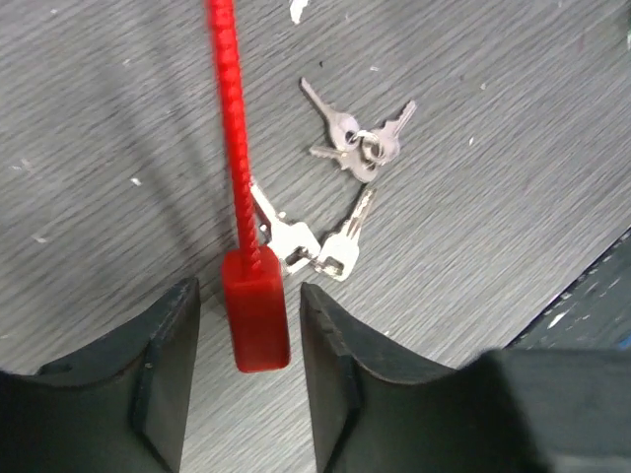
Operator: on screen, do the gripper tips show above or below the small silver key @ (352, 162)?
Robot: below
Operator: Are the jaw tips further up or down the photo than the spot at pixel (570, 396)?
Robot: up
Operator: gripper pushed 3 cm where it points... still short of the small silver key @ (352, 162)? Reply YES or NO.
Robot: YES
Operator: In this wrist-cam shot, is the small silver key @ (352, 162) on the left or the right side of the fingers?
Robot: right
